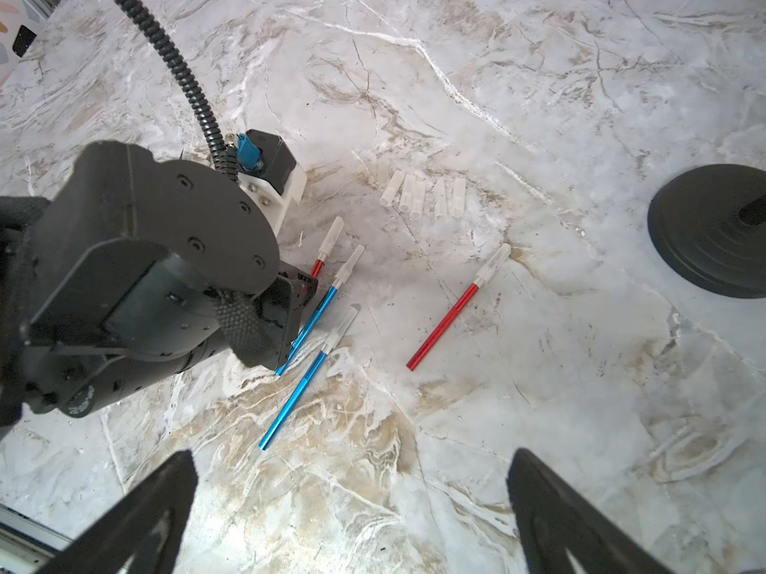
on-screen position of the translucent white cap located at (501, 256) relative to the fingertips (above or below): above
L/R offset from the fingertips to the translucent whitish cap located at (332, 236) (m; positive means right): -0.025
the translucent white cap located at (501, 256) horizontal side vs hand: right
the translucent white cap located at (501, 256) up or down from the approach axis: down
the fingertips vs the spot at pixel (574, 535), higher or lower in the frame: higher
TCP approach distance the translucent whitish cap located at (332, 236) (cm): 26.6
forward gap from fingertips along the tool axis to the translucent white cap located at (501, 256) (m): 0.216
